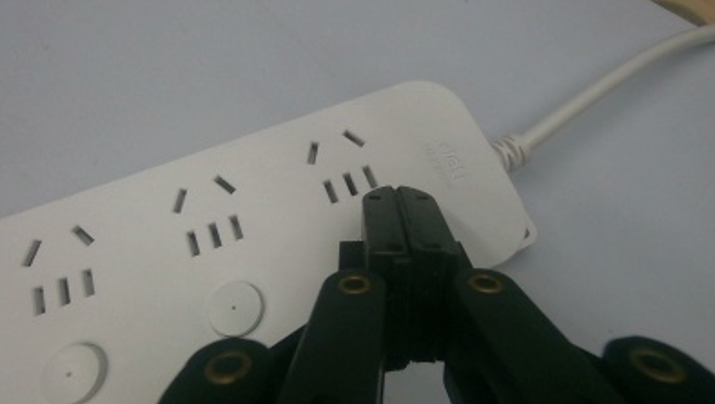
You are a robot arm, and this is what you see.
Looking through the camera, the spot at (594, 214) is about 6.0 inches away.
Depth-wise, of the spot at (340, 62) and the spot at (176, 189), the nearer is the spot at (176, 189).
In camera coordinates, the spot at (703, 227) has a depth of 5.9 inches.
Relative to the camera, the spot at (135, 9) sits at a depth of 7.0 inches.
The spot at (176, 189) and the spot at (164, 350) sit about 1.8 inches from each other.
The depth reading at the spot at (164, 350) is 3.9 inches.
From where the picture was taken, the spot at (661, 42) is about 6.7 inches away.
